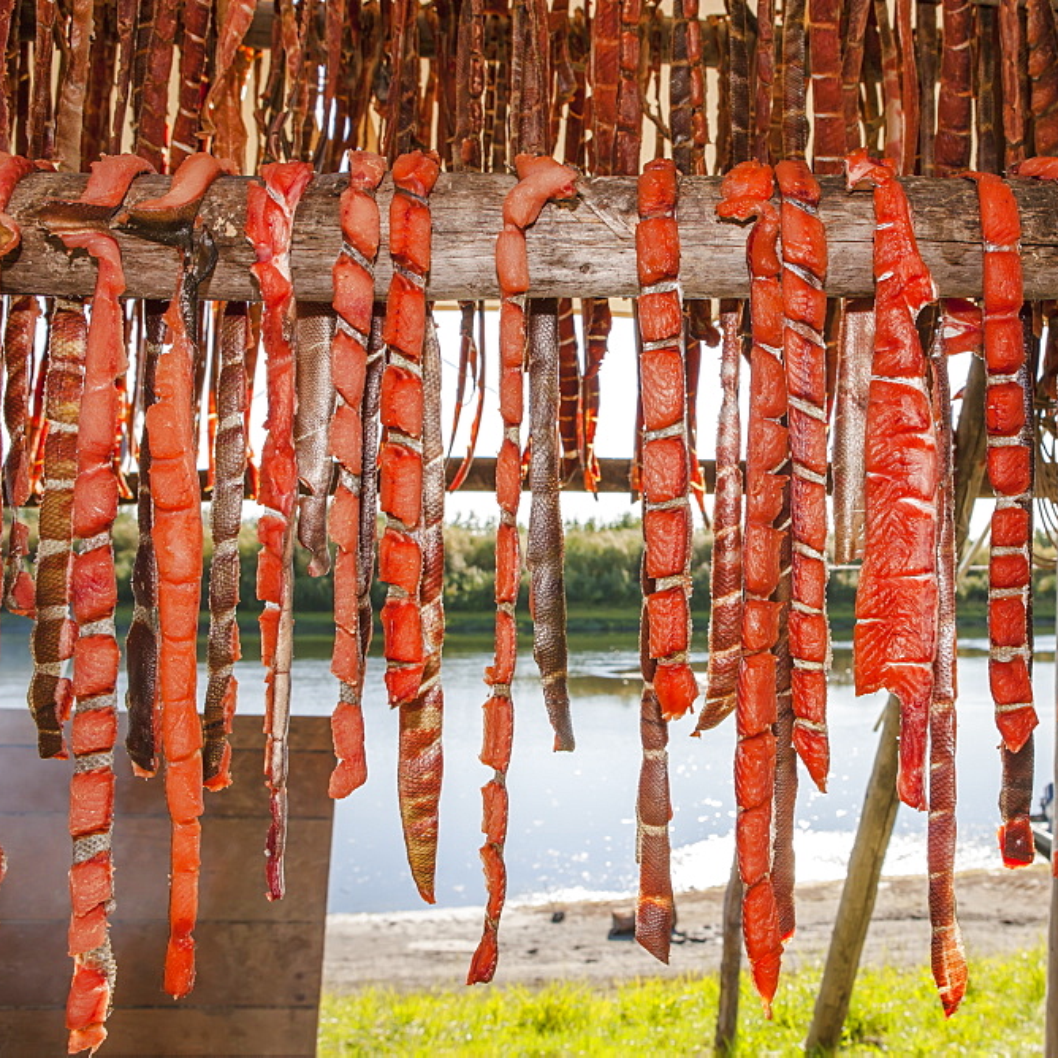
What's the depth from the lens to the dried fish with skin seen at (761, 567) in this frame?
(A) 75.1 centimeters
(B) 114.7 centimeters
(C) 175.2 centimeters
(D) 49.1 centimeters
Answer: B
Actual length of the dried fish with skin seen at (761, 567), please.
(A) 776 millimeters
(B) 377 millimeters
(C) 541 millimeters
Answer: A
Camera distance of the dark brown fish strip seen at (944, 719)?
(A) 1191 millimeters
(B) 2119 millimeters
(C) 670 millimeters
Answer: A
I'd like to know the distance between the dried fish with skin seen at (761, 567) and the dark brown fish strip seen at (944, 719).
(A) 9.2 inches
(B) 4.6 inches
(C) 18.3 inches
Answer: A
